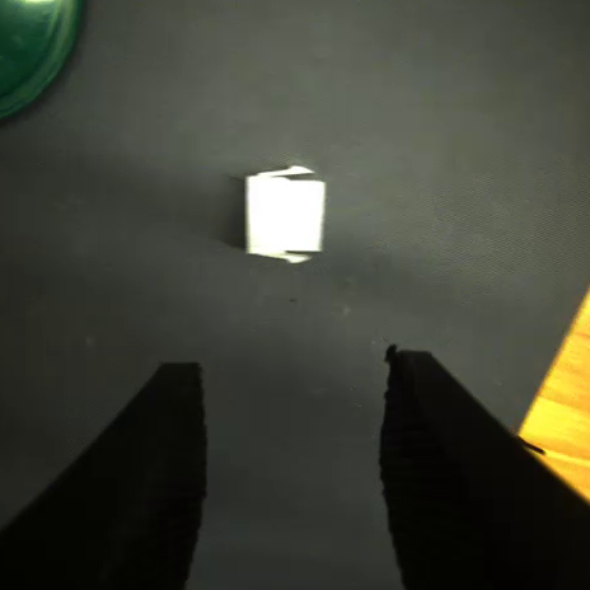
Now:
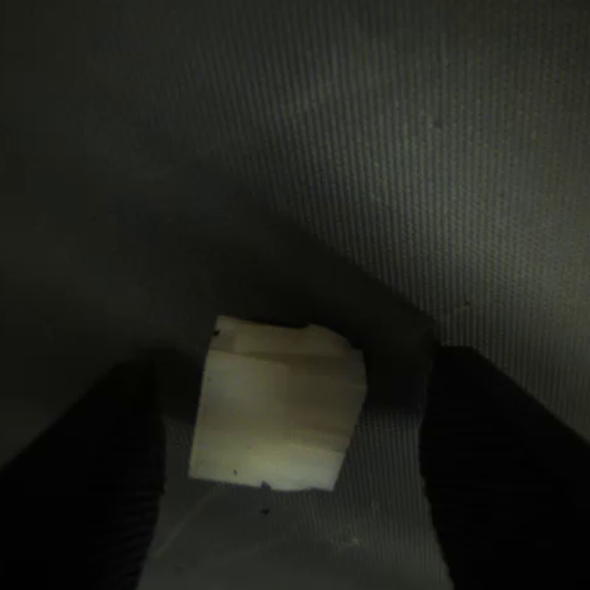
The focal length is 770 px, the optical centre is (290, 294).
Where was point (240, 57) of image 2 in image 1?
[167, 13]
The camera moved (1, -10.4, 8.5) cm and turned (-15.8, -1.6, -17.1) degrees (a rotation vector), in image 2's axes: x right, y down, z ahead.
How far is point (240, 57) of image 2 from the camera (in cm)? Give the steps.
Same point in image 1: (167, 13)
Lens distortion: small
Corrected for the turn = (167, 13) rotated by (15.8, 1.6, 17.1) degrees = (308, -284)
Shift in y = -284 - 57 = -341 px
Pixels from centre = -284 - 294 = -578 px
Depth = (focal length × move down - pixels from centre × move ahead) / shift = (770 × (-10.4) - (-578) × 8.5) / (-341) = (-8008 - (-4913)) / (-341) = -3095 / (-341) = 9.1 cm
